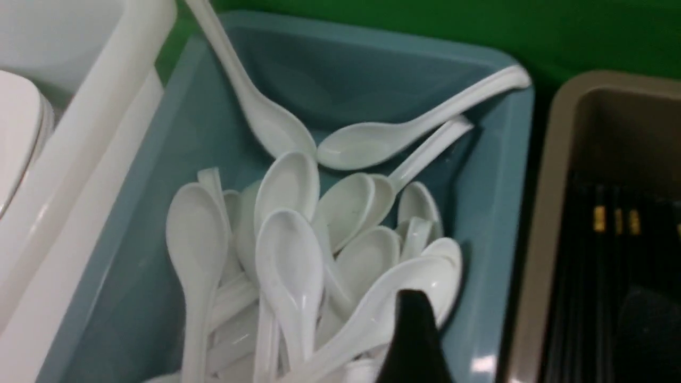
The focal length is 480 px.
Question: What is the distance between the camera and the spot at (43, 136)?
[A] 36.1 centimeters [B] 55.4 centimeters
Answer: [A] 36.1 centimeters

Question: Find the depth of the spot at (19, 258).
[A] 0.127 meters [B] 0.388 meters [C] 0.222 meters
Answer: [C] 0.222 meters

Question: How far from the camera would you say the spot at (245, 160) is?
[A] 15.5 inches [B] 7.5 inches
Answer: [A] 15.5 inches

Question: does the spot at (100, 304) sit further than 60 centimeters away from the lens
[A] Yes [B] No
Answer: [B] No

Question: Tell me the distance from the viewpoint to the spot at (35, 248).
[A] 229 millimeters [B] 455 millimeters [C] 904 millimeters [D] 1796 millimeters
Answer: [A] 229 millimeters

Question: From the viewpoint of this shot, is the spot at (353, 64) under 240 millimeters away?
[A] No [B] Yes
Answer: [A] No

